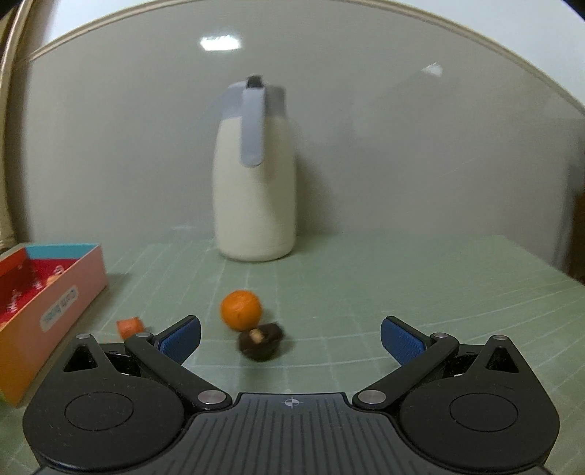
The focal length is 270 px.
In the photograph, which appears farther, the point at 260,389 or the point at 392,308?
the point at 392,308

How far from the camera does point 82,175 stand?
0.467 metres

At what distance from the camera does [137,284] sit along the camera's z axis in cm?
32.0

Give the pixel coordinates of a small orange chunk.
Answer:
[129,327]

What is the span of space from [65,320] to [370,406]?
0.293 metres

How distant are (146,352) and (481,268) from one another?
1.560ft

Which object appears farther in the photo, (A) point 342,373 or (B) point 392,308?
(B) point 392,308

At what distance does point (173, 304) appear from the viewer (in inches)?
11.10

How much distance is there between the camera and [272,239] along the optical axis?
392 mm

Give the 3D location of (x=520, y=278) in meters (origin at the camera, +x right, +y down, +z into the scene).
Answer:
(0.383, 0.044, 0.335)

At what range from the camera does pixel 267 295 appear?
31.0 centimetres

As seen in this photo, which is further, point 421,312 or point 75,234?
point 75,234

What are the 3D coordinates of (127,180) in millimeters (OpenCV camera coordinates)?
(-340, -150, 483)

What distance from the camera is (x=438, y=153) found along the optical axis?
0.508 metres

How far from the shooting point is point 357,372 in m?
0.195

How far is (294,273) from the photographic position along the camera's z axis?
366mm

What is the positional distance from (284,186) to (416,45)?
0.464 meters

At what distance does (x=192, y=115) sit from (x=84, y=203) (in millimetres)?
322

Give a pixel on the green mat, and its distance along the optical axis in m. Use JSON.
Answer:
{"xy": [366, 292], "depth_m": 0.318}

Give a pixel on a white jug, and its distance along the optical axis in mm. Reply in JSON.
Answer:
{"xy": [254, 183], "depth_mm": 354}
